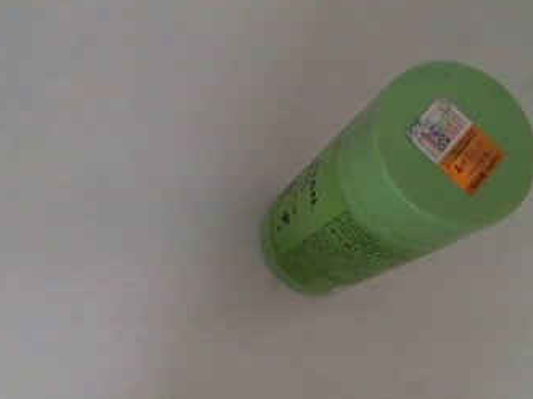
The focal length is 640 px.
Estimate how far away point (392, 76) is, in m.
0.296
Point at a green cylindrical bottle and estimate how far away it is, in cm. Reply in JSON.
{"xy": [433, 164], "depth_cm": 16.9}
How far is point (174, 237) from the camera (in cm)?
26.4
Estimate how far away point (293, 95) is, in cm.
28.6
